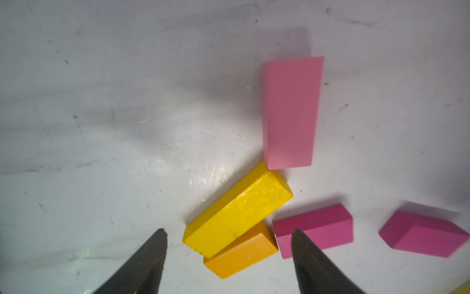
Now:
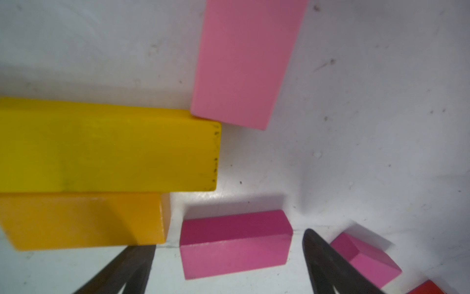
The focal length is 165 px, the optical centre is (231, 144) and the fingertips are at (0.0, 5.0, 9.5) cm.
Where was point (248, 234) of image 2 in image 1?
[316, 224]
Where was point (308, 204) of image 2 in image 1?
[357, 195]
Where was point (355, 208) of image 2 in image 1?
[402, 190]
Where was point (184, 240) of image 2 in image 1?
[277, 235]
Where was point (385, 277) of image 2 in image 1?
[452, 243]
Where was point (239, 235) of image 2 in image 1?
[310, 226]
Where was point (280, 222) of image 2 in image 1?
[339, 212]
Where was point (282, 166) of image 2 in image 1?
[329, 175]
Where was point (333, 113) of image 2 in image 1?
[357, 132]
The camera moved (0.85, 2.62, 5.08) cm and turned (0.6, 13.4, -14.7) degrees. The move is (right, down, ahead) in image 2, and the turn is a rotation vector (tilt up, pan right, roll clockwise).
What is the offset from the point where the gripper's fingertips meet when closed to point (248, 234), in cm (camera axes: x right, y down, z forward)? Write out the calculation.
Same point in image 1: (316, 224)
Lens distortion: small
With the camera's turn undone = (316, 224) rotated by (-0.6, -13.4, 14.7) degrees = (251, 233)
Disparity in x = 251 - 248 = 3 px, too small to triangulate
Depth ~ 8.6 cm
Right of the camera ~ 0.9 cm
Down from the camera ~ 4.3 cm
From the fingertips = (right, down, depth) - fingertips = (0.9, 4.3, 8.6) - (0.0, 5.0, 9.5) = (0.9, -0.7, -0.9) cm
Between the fingers? maybe
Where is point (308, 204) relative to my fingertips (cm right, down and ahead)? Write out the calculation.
Same point in image 1: (357, 195)
Lens distortion: small
With the camera's turn undone = (357, 195) rotated by (-0.6, -13.4, 14.7) degrees = (291, 213)
Disparity in x = 291 - 308 = -17 px
Pixels from centre = 291 - 231 = 60 px
Depth = (focal length * move right - pixels from centre * move ahead) / disparity = (165 * 0.85 - 60 * 5.08) / (-17) = (140.25 - 304.8) / (-17) = -164.55 / (-17) = 9.7 cm
Right of the camera ~ 4.5 cm
Down from the camera ~ 3.3 cm
From the fingertips = (right, down, depth) - fingertips = (4.5, 3.3, 9.7) - (0.0, 5.0, 9.5) = (4.5, -1.7, 0.2) cm
Between the fingers? maybe
